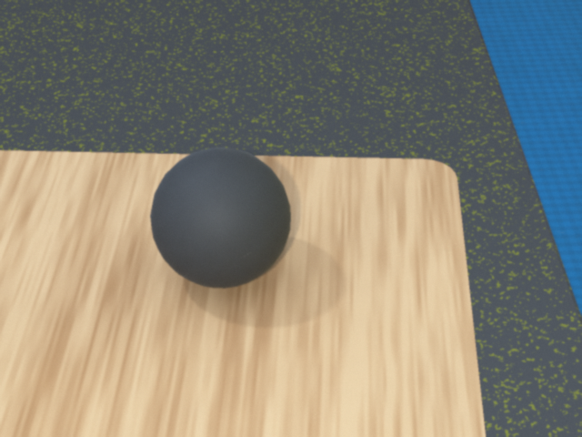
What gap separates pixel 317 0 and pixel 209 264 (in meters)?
0.277

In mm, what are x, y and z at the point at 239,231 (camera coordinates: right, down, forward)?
(-20, 5, 433)

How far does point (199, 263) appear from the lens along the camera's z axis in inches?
17.27

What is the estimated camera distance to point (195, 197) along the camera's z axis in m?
0.434

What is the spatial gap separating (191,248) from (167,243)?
0.038ft

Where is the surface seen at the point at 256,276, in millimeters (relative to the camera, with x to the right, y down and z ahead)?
(-14, 23, 453)

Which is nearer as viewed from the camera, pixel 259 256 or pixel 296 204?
pixel 259 256

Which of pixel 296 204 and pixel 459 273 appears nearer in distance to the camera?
pixel 459 273

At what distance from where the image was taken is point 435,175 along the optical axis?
20.85 inches

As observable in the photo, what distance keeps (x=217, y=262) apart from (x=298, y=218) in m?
0.077

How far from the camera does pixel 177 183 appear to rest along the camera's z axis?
1.444 feet

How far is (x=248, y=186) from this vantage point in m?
0.437

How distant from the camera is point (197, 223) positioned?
43.2cm

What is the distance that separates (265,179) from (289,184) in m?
0.082

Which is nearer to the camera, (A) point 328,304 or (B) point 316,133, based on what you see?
(A) point 328,304

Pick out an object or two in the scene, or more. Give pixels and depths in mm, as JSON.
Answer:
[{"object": "ball", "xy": [220, 218], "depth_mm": 431}]

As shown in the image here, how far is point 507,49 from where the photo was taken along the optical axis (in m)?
2.280

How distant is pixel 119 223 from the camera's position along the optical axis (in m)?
0.503
